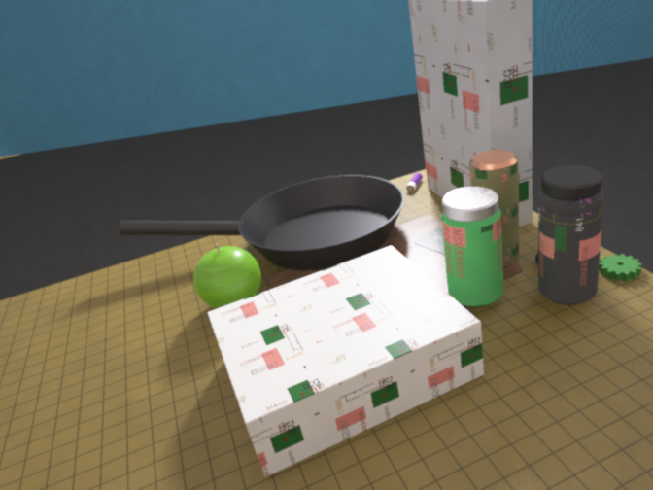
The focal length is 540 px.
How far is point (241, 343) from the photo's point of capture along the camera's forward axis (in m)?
0.494

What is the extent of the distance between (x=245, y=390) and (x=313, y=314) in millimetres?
105

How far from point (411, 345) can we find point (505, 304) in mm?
177

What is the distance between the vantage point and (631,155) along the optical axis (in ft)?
8.045

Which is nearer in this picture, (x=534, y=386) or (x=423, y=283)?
(x=534, y=386)

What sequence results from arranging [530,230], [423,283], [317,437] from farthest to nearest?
[530,230]
[423,283]
[317,437]

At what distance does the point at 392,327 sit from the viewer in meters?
0.472

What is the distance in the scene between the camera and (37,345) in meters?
0.681

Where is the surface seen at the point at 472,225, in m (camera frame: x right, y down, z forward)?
(0.146, -0.020, 0.523)

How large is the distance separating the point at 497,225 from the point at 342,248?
0.211 meters

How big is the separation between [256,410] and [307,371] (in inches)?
2.06

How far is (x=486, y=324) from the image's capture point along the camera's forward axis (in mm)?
549

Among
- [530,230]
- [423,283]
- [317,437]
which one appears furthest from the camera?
[530,230]

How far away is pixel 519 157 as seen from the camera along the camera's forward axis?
2.180ft

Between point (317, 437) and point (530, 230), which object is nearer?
point (317, 437)

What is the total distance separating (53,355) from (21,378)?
41 millimetres

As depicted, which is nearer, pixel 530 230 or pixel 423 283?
pixel 423 283

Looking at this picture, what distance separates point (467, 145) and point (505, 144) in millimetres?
62

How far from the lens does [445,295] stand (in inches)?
19.63

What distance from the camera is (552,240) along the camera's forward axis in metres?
0.519

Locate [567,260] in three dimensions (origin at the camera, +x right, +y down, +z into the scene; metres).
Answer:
(0.241, 0.015, 0.518)

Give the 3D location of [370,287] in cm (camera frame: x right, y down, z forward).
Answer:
(4.5, 4.2, 53.5)

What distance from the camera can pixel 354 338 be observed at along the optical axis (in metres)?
0.469
